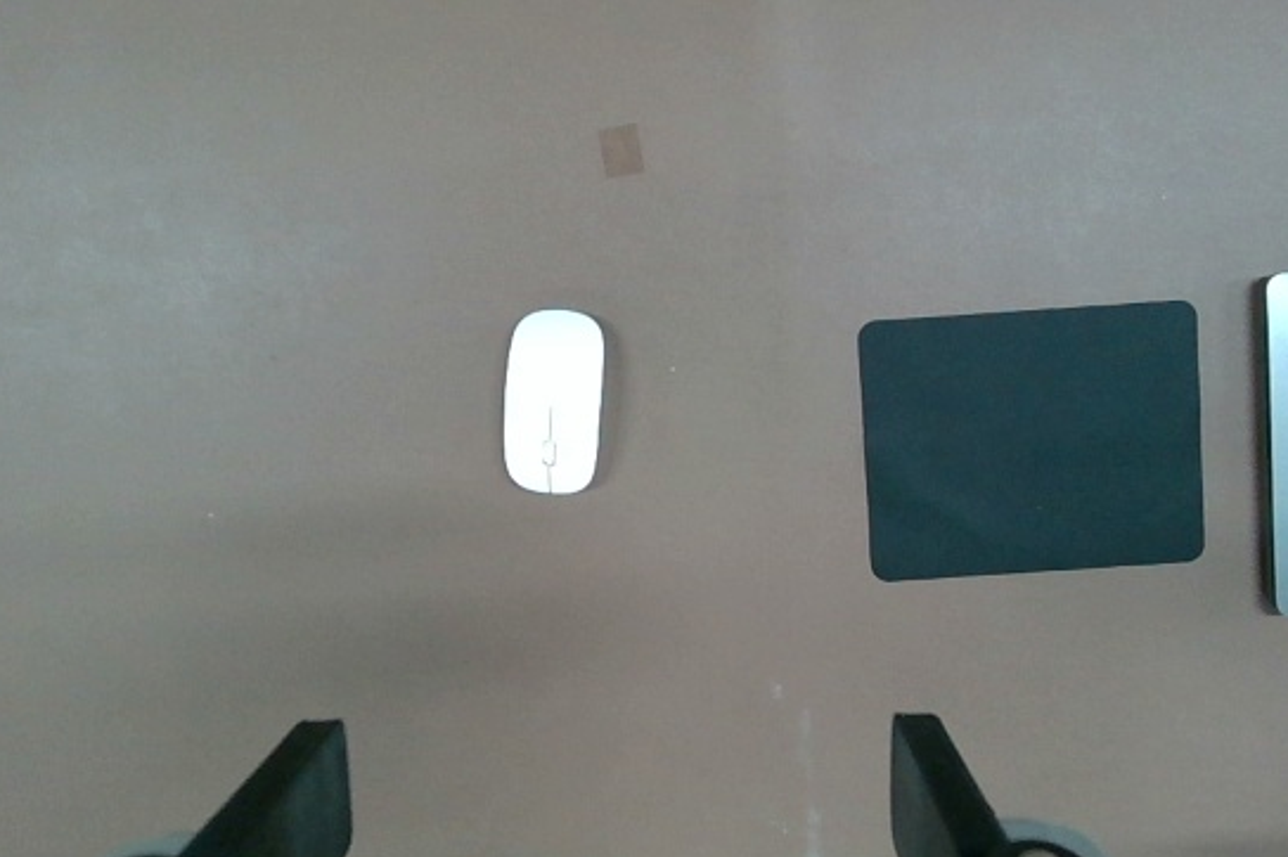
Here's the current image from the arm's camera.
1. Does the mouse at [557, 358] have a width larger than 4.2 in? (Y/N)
N
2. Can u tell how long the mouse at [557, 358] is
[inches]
4.5 in
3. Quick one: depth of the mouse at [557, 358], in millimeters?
560 mm
